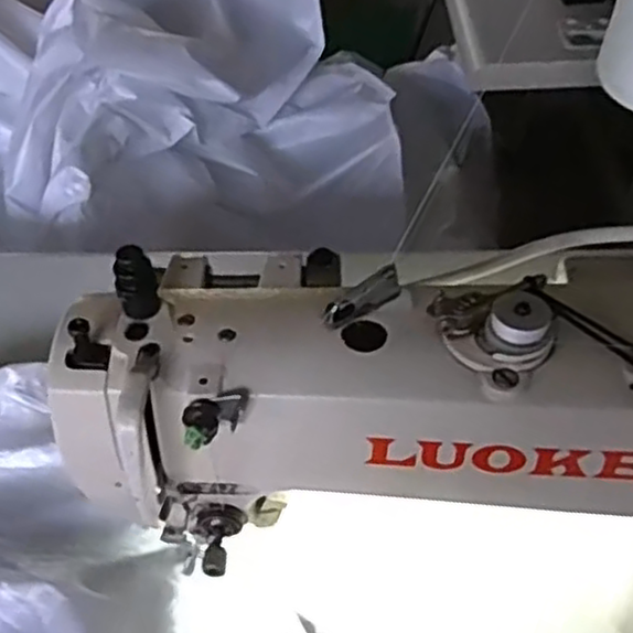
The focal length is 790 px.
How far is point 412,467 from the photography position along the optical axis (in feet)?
1.20

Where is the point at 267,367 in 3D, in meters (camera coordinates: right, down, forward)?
(-0.023, 0.024, 0.359)

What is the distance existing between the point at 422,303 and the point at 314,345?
5.8cm

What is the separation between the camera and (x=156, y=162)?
1.10m

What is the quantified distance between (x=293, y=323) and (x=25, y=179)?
28.14 inches

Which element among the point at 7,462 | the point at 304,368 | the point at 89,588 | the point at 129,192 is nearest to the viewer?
the point at 304,368

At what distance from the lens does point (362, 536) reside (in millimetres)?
530

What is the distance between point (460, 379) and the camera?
0.35 meters

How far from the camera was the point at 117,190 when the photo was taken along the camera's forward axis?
3.483ft

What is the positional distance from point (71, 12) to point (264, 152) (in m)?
0.39

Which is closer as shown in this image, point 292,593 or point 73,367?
point 73,367

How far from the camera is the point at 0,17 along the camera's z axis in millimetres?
1283

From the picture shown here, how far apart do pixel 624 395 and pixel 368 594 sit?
0.24m

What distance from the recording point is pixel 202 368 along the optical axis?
35.7 centimetres

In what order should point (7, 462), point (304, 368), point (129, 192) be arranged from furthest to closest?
point (129, 192)
point (7, 462)
point (304, 368)

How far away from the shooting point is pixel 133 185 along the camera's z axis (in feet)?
3.53

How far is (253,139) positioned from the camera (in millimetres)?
1319

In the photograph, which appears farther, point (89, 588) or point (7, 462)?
point (7, 462)

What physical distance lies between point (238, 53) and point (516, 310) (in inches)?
40.03

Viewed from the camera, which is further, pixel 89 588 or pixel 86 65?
pixel 86 65

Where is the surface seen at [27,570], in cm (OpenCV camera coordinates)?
(-19.2, 16.9, 50.7)

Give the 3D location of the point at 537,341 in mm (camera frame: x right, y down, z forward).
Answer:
(98, 11, 354)

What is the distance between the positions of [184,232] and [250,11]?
19.78 inches
